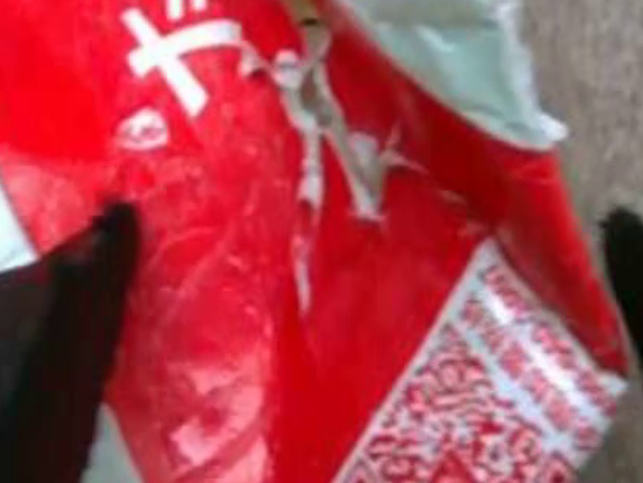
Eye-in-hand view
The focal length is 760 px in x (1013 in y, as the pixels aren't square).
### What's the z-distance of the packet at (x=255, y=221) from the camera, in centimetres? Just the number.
12.9

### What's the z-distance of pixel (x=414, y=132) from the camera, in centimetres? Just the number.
12.3

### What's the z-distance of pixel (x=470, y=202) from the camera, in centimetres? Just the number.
12.2

